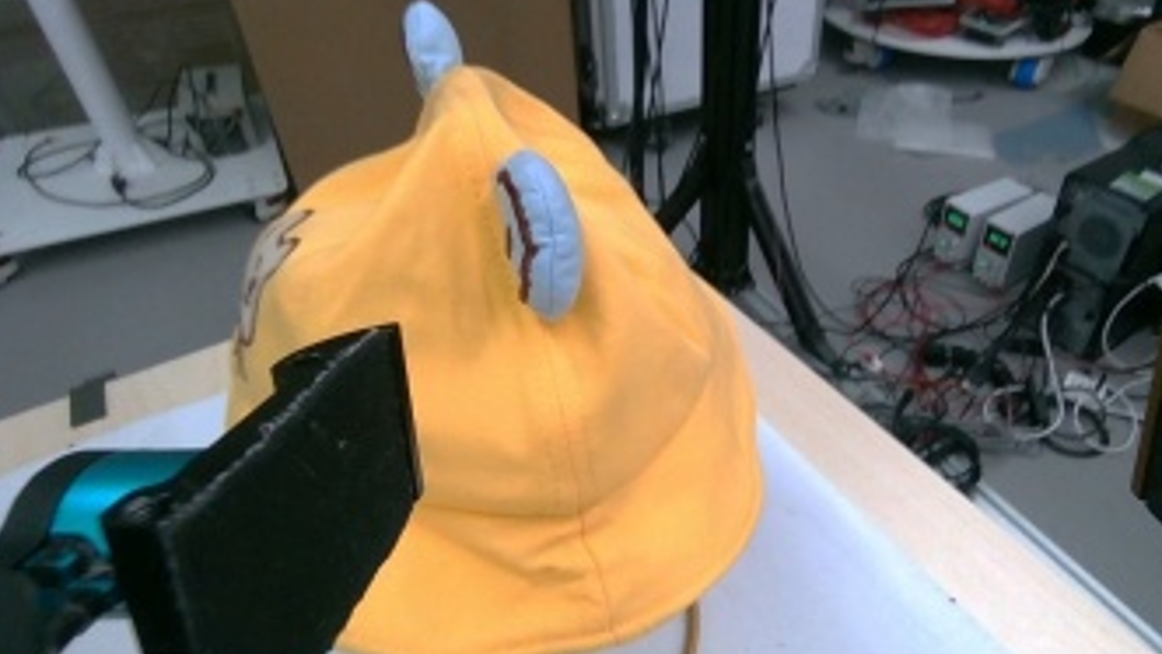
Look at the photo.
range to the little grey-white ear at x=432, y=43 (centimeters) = 26
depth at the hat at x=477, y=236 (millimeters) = 206
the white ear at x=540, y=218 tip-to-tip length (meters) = 0.04
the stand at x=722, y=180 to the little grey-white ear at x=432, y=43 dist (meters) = 1.26
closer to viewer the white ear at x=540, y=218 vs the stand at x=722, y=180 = white ear
